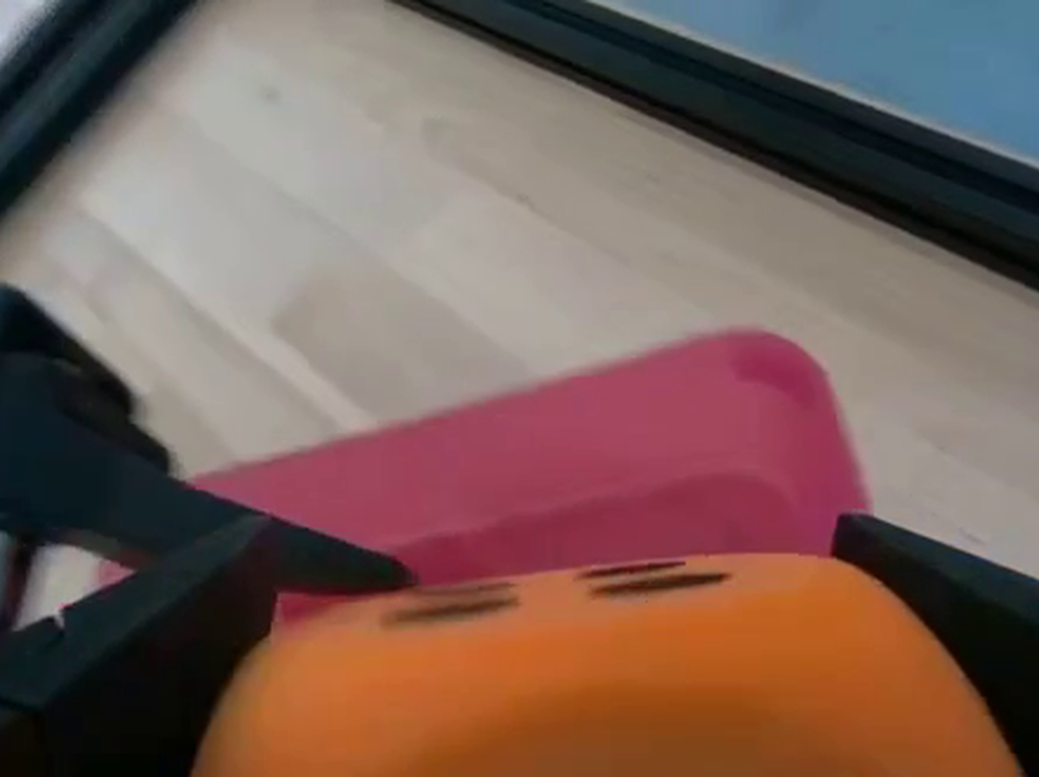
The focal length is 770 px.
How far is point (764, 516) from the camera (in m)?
0.207
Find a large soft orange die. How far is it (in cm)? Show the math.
Location: (715, 702)
Edges: (222, 701), (981, 701)
Span in pixels = 981 - 222 = 759 px
Physical span ≈ 6.9 cm
Distance from the camera = focal length · physical span / span in pixels = 770 · 6.9 / 759 = 7.0 cm
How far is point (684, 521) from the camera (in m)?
0.212
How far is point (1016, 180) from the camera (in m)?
0.211
